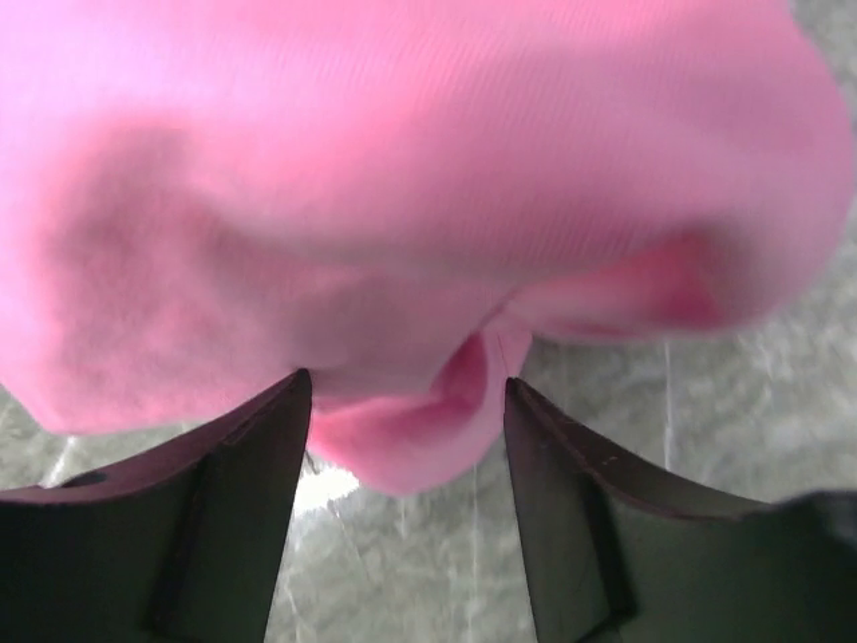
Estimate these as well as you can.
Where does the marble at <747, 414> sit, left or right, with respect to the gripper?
right
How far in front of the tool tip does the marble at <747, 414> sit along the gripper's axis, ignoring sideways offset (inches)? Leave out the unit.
0.9
